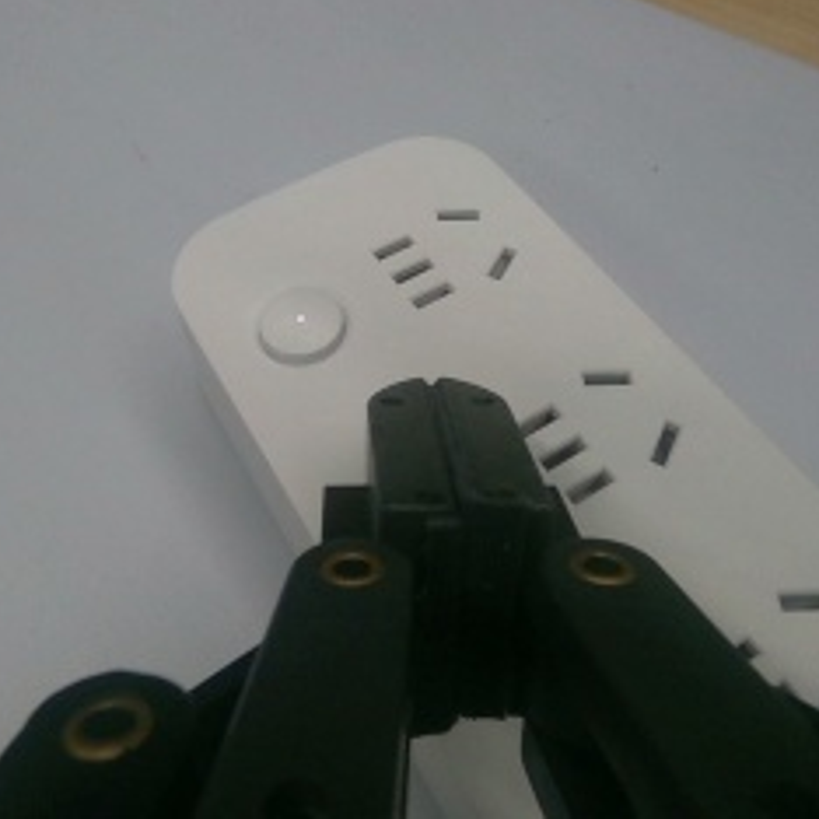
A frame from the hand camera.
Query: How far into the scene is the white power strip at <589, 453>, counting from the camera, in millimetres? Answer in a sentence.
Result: The camera is separated from the white power strip at <589, 453> by 114 millimetres.
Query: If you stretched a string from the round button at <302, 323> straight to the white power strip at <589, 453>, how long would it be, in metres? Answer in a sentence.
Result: From the round button at <302, 323> to the white power strip at <589, 453> it is 0.050 metres.
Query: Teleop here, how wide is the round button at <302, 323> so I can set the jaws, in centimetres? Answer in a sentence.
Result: The round button at <302, 323> has a width of 1.5 centimetres.
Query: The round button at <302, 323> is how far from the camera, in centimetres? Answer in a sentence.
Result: In this image, the depth of the round button at <302, 323> is roughly 12.7 centimetres.
